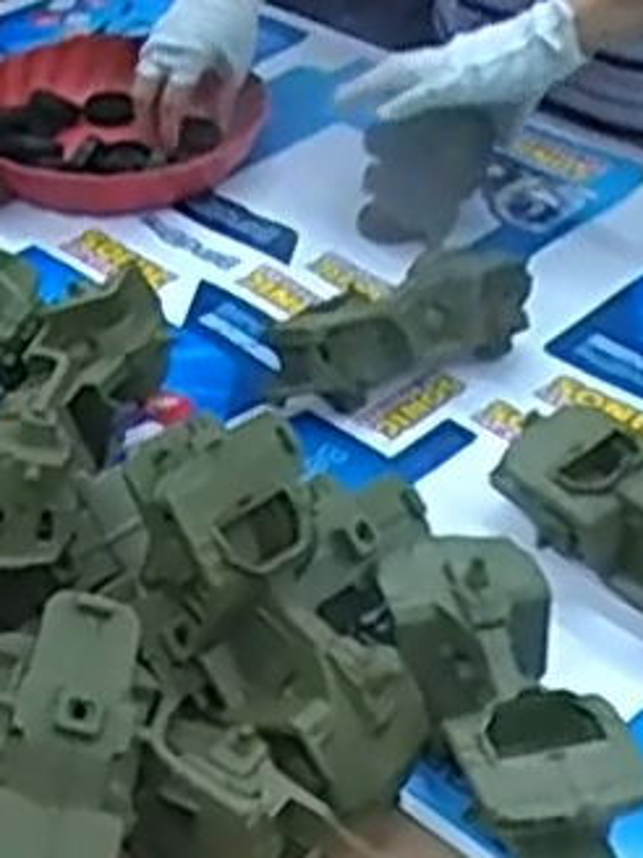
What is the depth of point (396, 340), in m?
0.933
